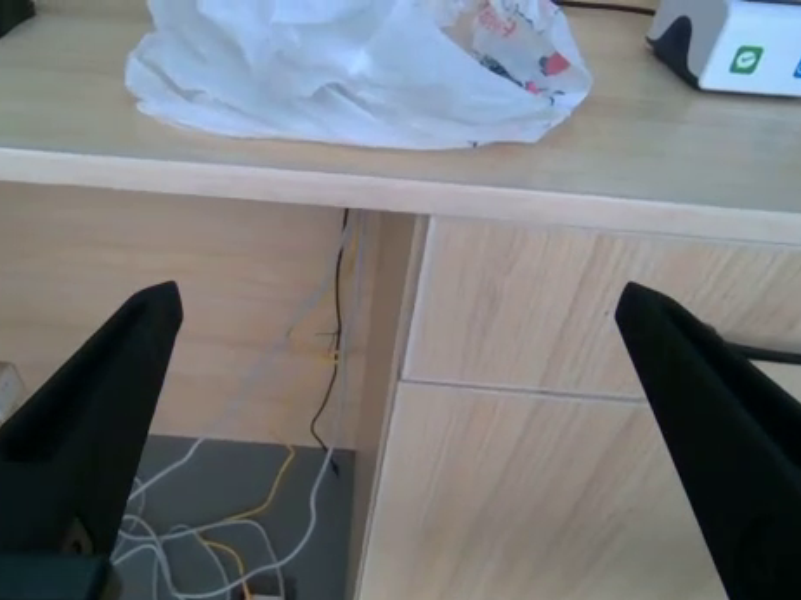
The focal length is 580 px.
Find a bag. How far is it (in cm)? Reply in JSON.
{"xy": [347, 70], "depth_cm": 24.7}
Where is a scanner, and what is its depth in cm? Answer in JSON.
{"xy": [760, 40], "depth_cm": 39.7}
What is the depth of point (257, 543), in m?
1.126
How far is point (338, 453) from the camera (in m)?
1.253
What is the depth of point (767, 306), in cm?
33.8
